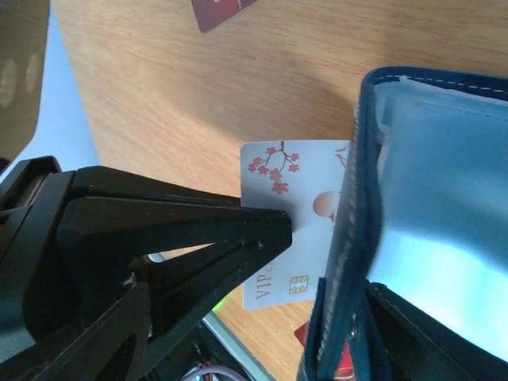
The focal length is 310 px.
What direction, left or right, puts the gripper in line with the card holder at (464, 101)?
right

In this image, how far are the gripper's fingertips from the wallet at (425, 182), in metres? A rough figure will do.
0.06

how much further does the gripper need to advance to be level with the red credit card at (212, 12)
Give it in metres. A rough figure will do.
0.10

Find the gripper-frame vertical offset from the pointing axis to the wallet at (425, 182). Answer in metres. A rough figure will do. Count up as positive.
0.03

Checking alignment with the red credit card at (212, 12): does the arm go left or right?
left

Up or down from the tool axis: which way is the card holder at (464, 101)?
up

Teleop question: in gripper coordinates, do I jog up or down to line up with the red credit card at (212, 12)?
up

